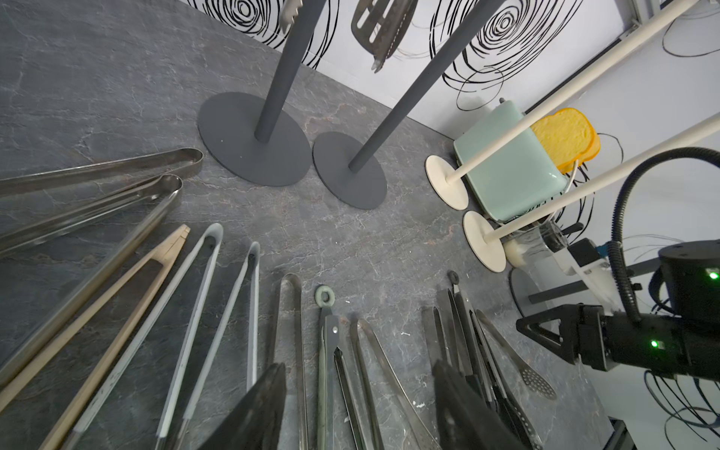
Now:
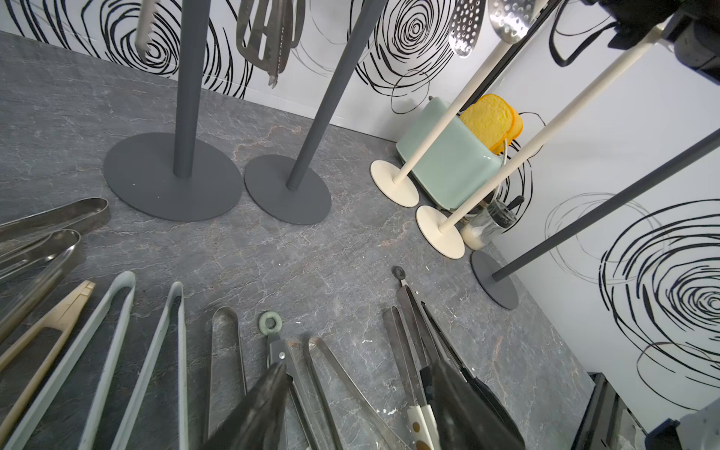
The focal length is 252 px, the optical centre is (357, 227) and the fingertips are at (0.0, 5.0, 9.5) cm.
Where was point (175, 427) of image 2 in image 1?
[242, 371]
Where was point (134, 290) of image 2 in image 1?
[221, 242]
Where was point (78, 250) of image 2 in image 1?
[178, 195]
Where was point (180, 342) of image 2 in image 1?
[254, 297]
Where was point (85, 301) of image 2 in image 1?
[183, 243]
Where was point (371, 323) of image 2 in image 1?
[410, 317]
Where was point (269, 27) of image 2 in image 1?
[391, 11]
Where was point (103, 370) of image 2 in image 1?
[196, 307]
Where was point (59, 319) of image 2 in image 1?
[164, 255]
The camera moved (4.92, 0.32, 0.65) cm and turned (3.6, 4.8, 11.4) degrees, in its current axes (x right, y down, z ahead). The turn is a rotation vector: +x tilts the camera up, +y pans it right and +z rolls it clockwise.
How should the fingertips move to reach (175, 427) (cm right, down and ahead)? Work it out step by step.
Match in image 1: (242, 371)
Lens distortion: small
Corrected for the turn = (242, 371) rotated by (-3.6, -4.8, -11.4) degrees = (245, 423)
Parallax in x = 245 − 175 = 70 px
Pixels from centre = 245 − 357 = -112 px
Depth = (focal length × move right − pixels from centre × move ahead) / parallax = (252 × 4.92 − (-112) × 0.65) / 70 = (1239.84 − (-72.8)) / 70 = 1312.64 / 70 = 18.8 cm
Right of the camera ≈ -13.7 cm
Down from the camera ≈ 14.1 cm
Offset = (right, down, depth) − fingertips = (-13.7, 14.1, 18.8) − (0.0, 5.0, 9.5) = (-13.7, 9.1, 9.3) cm
Between the fingers? no
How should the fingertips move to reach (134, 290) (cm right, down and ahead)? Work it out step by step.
Match in image 1: (221, 242)
Lens distortion: small
Corrected for the turn = (221, 242) rotated by (-3.6, -4.8, -11.4) degrees = (199, 289)
Parallax in x = 199 − 134 = 65 px
Pixels from centre = 199 − 357 = -158 px
Depth = (focal length × move right − pixels from centre × move ahead) / parallax = (252 × 4.92 − (-158) × 0.65) / 65 = (1239.84 − (-102.7)) / 65 = 1342.54 / 65 = 20.7 cm
Right of the camera ≈ -18.4 cm
Down from the camera ≈ 4.8 cm
Offset = (right, down, depth) − fingertips = (-18.4, 4.8, 20.7) − (0.0, 5.0, 9.5) = (-18.4, -0.2, 11.2) cm
Between the fingers? no
